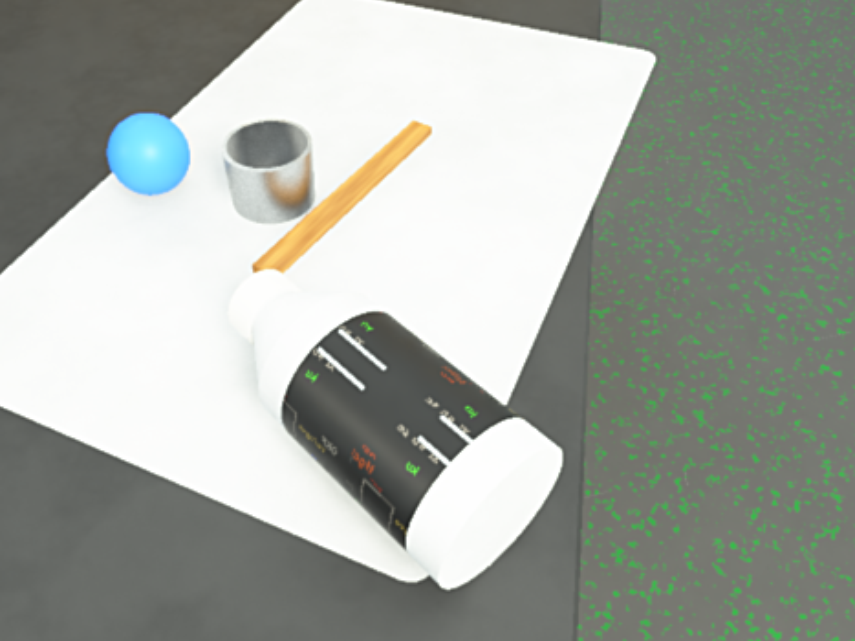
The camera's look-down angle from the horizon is 47 degrees.
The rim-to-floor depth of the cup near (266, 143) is 3 centimeters.
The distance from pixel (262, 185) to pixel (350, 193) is 5 centimeters.
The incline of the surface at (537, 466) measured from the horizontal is 90 degrees.
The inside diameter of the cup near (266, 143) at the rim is 4 centimeters.
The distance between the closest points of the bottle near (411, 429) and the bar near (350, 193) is 4 centimeters.
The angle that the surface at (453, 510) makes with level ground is 42 degrees.
